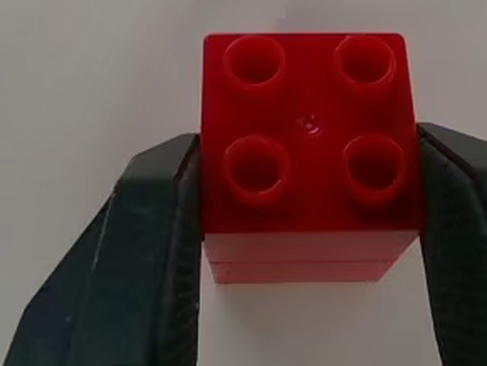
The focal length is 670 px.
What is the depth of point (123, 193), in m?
0.072
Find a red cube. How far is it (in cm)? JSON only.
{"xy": [309, 135], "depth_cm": 9.0}
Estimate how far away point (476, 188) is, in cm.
7.2
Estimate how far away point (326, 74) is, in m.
0.094
